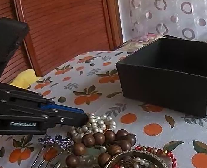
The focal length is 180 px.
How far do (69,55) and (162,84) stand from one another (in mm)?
1033

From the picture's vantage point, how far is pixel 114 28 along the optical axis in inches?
59.76

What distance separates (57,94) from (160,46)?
0.688 feet

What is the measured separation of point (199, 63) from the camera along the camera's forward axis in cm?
27.7

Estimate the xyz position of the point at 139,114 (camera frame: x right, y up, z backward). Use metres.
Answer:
(0.047, -0.039, -0.233)

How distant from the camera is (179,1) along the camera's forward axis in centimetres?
183.4

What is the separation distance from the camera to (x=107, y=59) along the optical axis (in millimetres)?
454

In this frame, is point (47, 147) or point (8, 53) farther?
point (47, 147)

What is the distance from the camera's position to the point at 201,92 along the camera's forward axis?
0.18 meters

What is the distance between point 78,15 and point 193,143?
118.4cm

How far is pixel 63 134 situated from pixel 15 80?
554 mm

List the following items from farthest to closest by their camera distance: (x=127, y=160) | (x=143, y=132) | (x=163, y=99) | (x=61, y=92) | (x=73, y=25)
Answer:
1. (x=73, y=25)
2. (x=61, y=92)
3. (x=163, y=99)
4. (x=143, y=132)
5. (x=127, y=160)

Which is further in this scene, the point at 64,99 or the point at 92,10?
the point at 92,10

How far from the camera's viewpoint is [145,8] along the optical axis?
2.13 meters

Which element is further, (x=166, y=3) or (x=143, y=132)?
(x=166, y=3)

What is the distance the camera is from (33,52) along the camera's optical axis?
963 mm

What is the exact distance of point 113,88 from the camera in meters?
0.31

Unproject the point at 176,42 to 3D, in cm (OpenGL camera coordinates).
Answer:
(12.1, 7.7, -30.0)

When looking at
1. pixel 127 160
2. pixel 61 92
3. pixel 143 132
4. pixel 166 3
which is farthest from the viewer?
pixel 166 3

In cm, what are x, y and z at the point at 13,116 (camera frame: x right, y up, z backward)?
(-8.2, -2.3, -14.9)

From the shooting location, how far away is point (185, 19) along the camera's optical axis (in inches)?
74.42

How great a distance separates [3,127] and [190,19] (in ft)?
7.04

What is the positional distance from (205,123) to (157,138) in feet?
0.20
